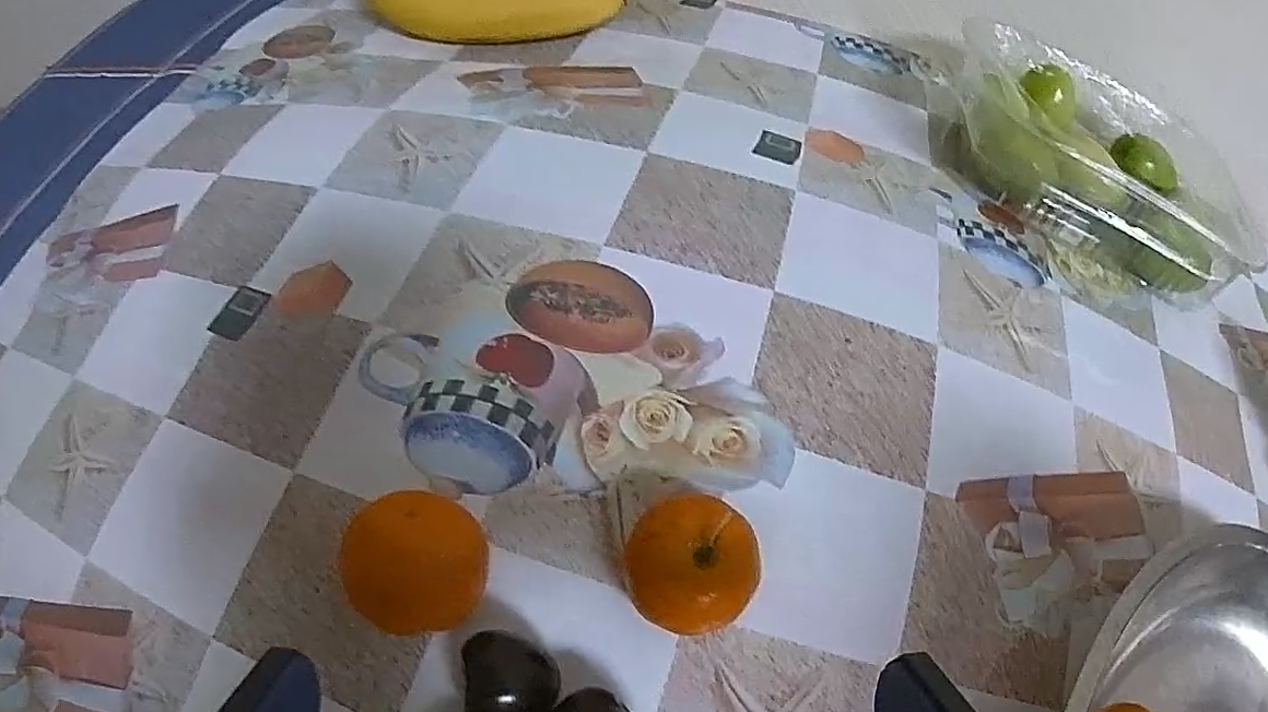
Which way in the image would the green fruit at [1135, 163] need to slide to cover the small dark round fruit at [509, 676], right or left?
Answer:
left
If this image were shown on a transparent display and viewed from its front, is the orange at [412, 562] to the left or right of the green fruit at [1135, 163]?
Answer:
left
